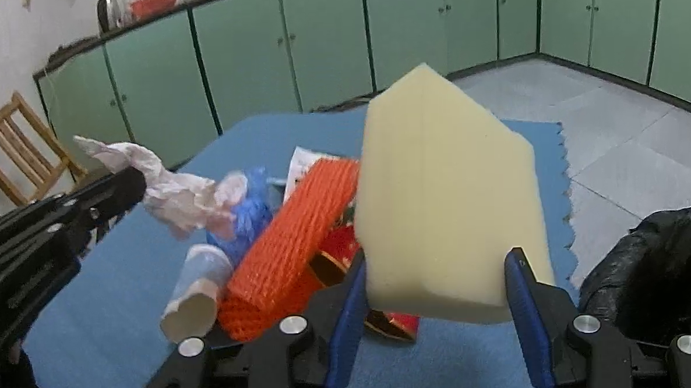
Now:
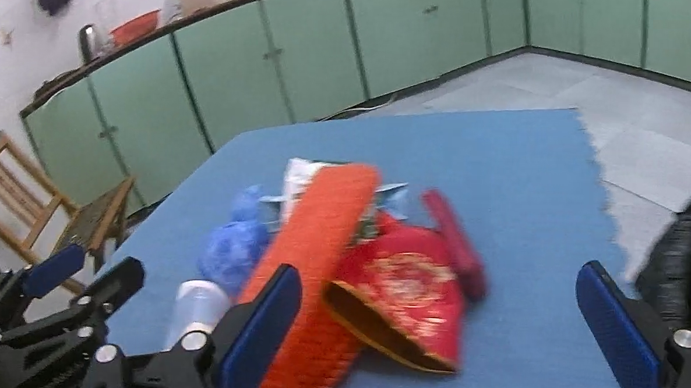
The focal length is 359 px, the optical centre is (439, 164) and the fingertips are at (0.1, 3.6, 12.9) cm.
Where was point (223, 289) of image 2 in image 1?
[227, 254]
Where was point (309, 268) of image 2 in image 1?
[300, 241]
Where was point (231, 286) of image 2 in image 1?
[234, 252]
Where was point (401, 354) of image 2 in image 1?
[369, 320]
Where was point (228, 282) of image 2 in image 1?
[232, 248]
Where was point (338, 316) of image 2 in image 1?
[321, 282]
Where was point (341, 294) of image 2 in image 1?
[327, 265]
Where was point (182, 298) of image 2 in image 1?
[190, 259]
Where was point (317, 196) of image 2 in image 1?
[314, 183]
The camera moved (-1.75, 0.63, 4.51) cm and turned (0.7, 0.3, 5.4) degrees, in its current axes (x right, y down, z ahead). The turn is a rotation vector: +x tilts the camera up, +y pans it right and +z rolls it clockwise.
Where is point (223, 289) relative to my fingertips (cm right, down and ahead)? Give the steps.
Same point in image 1: (227, 254)
Lens distortion: too large to triangulate
Depth by eye ≈ 21.2 cm
Right of the camera ≈ -15.5 cm
Down from the camera ≈ 9.0 cm
Offset = (right, down, depth) - fingertips = (-15.5, 9.0, 21.2) - (0.1, 3.6, 12.9) = (-15.6, 5.4, 8.3) cm
Between the fingers? no
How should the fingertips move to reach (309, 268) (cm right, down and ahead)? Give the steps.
Same point in image 1: (300, 241)
Lens distortion: small
Corrected for the turn = (300, 241) rotated by (-0.7, -0.3, -5.4) degrees = (306, 259)
Parallax in y = 259 - 268 = -9 px, too small to triangulate
Depth by eye ≈ 17.3 cm
Right of the camera ≈ -6.8 cm
Down from the camera ≈ 5.4 cm
Offset = (right, down, depth) - fingertips = (-6.8, 5.4, 17.3) - (0.1, 3.6, 12.9) = (-6.9, 1.8, 4.4) cm
Between the fingers? no
